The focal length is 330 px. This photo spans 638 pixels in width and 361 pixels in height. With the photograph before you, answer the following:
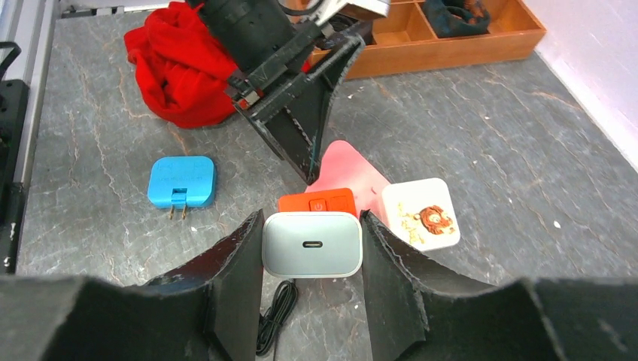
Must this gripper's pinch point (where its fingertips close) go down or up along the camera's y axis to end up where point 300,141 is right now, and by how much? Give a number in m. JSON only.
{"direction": "up", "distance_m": 0.048}

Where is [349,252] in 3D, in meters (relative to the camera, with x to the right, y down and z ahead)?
(0.013, 0.030, 0.137)

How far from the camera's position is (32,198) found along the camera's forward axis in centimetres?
33.4

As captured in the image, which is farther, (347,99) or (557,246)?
(347,99)

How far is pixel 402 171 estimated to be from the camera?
38.3 cm

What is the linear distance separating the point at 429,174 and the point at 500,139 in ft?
0.391

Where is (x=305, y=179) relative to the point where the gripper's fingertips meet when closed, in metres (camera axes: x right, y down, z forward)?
(-0.008, -0.019, 0.128)

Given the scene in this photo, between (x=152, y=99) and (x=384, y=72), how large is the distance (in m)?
0.299

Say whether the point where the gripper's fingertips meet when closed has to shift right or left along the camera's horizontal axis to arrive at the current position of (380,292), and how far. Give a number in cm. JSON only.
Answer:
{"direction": "right", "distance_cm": 2.1}

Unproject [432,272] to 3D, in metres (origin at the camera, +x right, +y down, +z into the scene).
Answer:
(0.028, 0.022, 0.079)

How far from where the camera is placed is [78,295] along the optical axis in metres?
0.034

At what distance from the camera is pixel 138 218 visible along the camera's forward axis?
33.3 centimetres

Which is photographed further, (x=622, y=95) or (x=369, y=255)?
(x=622, y=95)

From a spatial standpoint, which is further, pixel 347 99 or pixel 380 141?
pixel 347 99

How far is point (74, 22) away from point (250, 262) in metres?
0.552

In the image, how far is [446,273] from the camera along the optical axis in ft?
0.260

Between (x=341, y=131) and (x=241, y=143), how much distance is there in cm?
12.3

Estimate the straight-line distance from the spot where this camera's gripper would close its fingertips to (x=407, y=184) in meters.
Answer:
0.139

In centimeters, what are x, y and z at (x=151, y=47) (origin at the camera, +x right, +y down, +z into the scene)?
(-21.2, -17.1, 41.3)

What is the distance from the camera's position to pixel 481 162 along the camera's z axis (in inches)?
15.69

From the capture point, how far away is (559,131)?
0.433 metres

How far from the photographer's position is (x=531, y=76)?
0.482 meters

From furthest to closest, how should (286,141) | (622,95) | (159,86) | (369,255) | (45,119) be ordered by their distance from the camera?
(622,95) > (45,119) > (159,86) > (286,141) > (369,255)

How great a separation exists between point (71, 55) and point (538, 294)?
0.566 m

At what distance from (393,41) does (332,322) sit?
402 mm

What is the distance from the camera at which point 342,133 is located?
404 mm

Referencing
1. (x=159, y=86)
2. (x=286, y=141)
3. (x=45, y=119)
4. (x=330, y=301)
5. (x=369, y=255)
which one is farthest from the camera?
(x=45, y=119)
